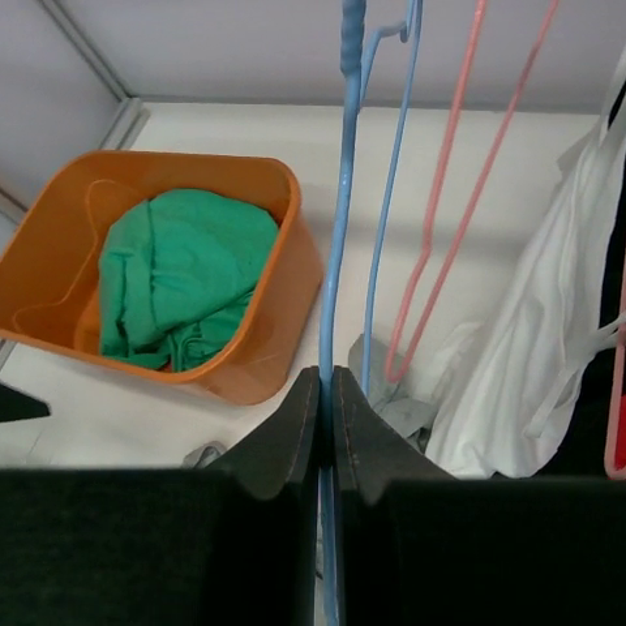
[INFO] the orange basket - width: 0.392 m.
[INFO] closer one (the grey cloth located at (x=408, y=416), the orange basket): The grey cloth.
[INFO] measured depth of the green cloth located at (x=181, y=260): 0.642 m.
